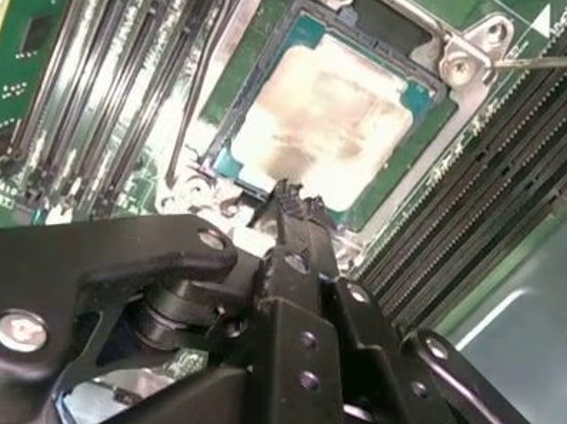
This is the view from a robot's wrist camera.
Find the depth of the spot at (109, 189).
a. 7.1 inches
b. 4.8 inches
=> a
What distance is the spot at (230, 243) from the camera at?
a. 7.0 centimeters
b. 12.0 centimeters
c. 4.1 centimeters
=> b
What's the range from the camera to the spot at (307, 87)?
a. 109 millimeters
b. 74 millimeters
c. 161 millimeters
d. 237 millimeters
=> c
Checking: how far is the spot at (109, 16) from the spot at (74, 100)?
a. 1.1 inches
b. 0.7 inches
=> a
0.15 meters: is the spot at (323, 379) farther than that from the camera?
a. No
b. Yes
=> a
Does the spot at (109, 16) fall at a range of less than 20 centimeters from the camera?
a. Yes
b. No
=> a
